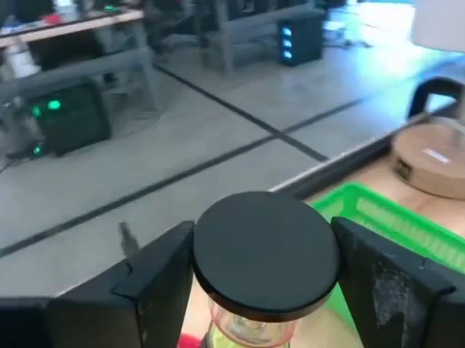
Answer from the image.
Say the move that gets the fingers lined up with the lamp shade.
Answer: 7.7 inches right, 3.5 inches up
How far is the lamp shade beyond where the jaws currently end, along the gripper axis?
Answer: about 8.7 inches
